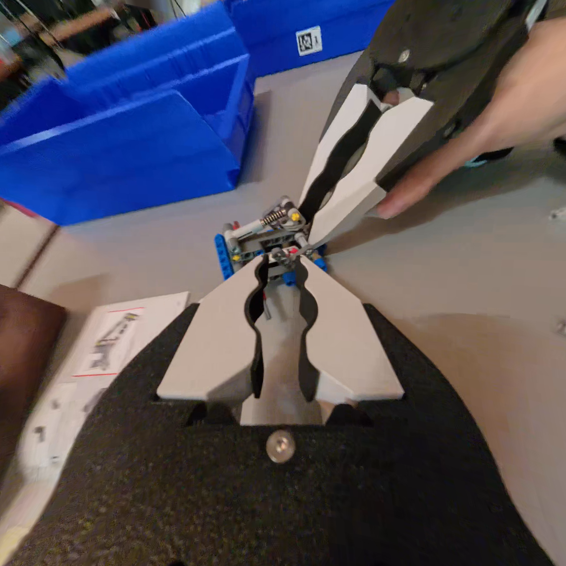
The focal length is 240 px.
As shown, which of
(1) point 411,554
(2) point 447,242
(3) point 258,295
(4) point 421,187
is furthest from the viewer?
(2) point 447,242

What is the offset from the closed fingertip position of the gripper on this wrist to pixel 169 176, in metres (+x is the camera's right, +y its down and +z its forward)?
(-0.119, -0.097, 0.096)

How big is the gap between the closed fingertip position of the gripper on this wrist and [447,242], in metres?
0.120

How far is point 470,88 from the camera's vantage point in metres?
0.100

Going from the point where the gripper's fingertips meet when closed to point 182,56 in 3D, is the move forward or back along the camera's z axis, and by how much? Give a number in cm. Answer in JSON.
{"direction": "forward", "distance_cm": 16.0}

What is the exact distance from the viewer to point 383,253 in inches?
7.09

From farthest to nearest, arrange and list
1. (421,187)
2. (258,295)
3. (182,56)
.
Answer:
(182,56), (421,187), (258,295)

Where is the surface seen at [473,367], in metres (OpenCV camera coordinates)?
(0.106, 0.047, 0.132)

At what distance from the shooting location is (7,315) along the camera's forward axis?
19.4cm

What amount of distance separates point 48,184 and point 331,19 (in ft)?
1.530

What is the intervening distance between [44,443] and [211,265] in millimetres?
170

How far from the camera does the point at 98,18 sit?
1940mm

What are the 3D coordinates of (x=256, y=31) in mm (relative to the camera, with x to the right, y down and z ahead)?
(-44, -422, 400)

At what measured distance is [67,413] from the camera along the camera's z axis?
0.564ft

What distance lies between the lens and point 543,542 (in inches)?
3.85

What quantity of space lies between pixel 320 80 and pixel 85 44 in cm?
322.2

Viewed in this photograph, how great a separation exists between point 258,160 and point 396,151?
19.8 cm

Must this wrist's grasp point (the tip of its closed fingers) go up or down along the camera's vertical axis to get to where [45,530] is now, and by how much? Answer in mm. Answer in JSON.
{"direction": "down", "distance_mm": 57}

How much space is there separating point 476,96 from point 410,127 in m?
0.025

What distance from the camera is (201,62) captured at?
31.9 centimetres

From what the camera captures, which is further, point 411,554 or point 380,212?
point 380,212

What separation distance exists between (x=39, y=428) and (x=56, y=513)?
0.635 ft

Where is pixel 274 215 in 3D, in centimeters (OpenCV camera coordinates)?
(-0.6, -4.5, 15.7)

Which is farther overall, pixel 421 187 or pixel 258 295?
pixel 421 187

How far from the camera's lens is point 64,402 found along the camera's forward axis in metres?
0.178

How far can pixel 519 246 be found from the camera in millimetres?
156
